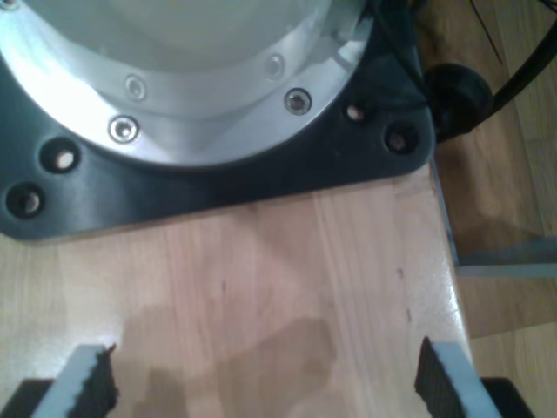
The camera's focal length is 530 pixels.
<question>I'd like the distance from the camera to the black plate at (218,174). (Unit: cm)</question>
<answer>15.9</answer>
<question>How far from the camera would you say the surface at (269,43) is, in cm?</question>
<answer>10.0</answer>
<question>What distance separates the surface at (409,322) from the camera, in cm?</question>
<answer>18.0</answer>
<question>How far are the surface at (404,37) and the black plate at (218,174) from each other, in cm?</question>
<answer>8.5</answer>
